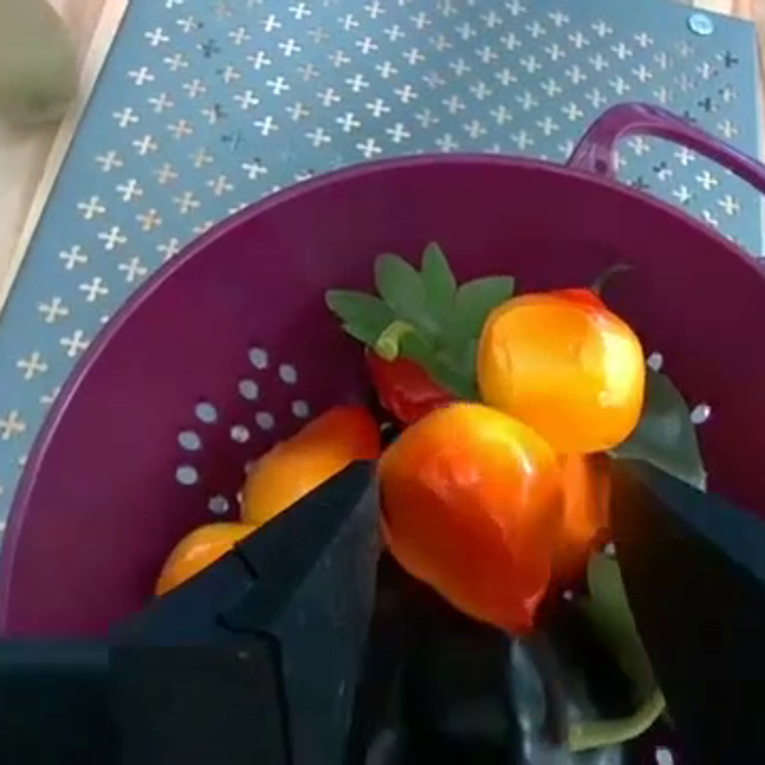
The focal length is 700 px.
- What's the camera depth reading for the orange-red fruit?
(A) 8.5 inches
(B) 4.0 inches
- B
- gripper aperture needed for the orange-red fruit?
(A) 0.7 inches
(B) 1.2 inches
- B
